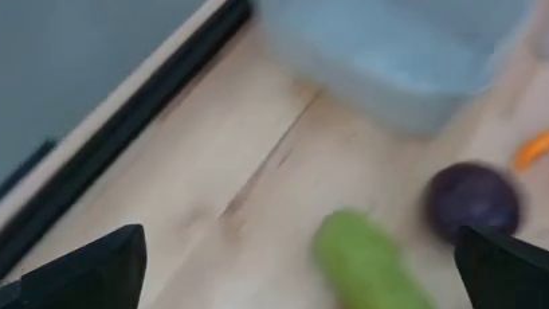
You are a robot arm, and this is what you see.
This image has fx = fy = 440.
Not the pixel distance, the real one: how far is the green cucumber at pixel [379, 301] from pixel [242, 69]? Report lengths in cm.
22.6cm
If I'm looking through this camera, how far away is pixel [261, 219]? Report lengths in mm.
329mm
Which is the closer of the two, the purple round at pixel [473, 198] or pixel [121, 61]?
the purple round at pixel [473, 198]
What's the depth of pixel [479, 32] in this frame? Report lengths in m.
0.400m
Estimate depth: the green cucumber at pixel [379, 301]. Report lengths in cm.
27.0cm
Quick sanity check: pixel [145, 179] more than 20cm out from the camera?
yes
